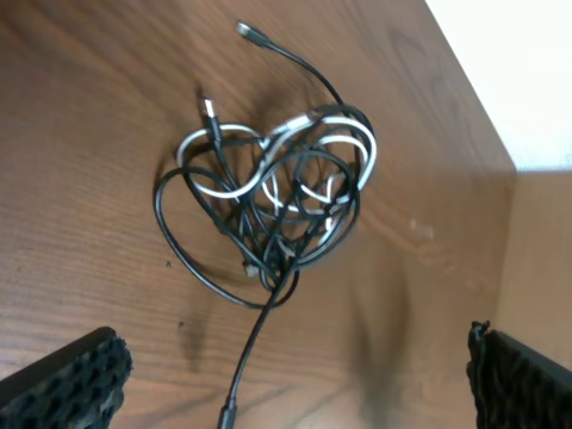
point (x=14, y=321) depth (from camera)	0.211 meters.
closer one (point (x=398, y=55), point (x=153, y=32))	Point (x=153, y=32).
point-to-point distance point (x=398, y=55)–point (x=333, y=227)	0.300 meters.
